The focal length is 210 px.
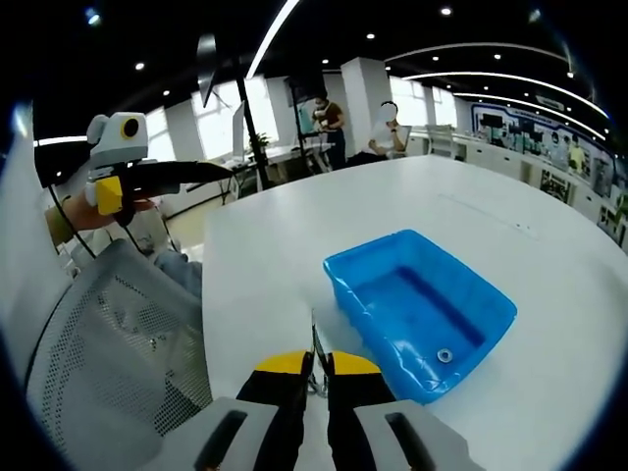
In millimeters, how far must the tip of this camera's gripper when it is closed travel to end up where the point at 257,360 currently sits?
97

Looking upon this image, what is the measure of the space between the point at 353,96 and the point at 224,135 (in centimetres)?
263.0

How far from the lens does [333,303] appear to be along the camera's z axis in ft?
0.763

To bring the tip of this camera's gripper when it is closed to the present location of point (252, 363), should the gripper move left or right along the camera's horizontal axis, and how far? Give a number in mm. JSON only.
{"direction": "left", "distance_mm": 68}

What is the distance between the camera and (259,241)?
1.274 feet

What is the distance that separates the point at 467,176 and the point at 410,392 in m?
0.796

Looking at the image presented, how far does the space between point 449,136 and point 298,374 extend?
113.98 inches

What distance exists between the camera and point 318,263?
0.301m

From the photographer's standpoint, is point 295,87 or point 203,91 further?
point 295,87

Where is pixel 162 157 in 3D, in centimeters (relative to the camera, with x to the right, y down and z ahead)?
(-311.1, -189.1, 301.5)

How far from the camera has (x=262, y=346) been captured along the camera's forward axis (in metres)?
0.195

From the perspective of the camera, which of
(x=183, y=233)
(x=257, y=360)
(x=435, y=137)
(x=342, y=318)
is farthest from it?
(x=183, y=233)

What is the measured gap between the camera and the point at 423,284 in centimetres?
22.3

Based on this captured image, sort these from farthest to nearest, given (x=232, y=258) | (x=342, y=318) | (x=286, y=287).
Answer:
(x=232, y=258) > (x=286, y=287) > (x=342, y=318)

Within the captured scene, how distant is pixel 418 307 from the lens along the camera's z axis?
0.199 meters

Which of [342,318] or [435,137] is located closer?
[342,318]

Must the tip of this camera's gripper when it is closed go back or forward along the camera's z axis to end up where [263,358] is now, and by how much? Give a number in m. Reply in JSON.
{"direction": "forward", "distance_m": 0.057}

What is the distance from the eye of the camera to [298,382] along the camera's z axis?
6.9cm

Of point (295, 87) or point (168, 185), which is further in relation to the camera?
point (295, 87)

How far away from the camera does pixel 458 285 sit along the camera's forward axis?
0.570ft

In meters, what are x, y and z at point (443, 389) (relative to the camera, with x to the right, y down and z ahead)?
(0.076, 0.083, 0.087)

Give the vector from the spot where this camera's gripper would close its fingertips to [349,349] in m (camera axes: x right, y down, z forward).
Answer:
(0.027, 0.032, 0.053)

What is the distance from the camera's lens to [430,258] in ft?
0.686

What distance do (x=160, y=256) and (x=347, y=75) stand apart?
411.4 cm

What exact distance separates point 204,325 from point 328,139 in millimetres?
2378

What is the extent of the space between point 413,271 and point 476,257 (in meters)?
0.121

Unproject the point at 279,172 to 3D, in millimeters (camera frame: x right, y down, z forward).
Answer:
(-520, -1100, 2718)
